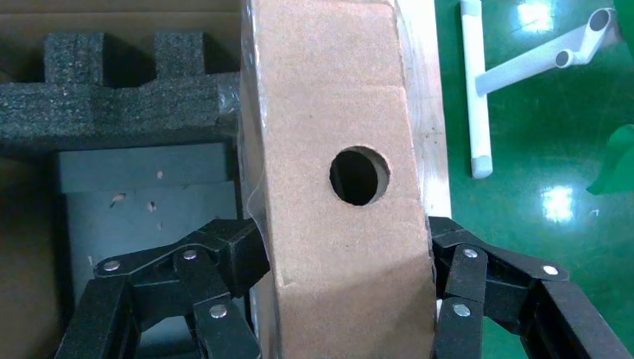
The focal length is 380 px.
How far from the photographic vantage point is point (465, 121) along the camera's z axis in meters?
1.181

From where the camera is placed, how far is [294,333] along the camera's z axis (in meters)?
0.108

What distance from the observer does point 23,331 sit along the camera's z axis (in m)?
0.340

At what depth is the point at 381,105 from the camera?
12.3 cm

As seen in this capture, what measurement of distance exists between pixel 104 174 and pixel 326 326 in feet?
1.035

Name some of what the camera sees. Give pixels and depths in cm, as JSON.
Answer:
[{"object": "box", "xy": [332, 91], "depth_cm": 12.0}]

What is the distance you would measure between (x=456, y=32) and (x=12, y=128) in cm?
116.5

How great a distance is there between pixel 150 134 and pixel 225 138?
6.9cm

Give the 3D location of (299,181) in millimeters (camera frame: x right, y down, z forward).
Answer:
(-5, 1, 114)

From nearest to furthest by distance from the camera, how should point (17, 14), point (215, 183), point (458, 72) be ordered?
point (17, 14) → point (215, 183) → point (458, 72)

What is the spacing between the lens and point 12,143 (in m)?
0.287

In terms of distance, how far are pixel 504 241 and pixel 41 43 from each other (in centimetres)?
127.4

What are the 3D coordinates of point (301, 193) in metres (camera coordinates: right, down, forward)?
(-0.005, 0.004, 0.114)

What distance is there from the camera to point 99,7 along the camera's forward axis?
273 millimetres

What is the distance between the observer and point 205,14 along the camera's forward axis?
0.298 metres

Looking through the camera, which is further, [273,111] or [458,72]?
[458,72]

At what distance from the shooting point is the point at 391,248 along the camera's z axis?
0.117 metres

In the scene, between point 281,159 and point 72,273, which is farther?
point 72,273
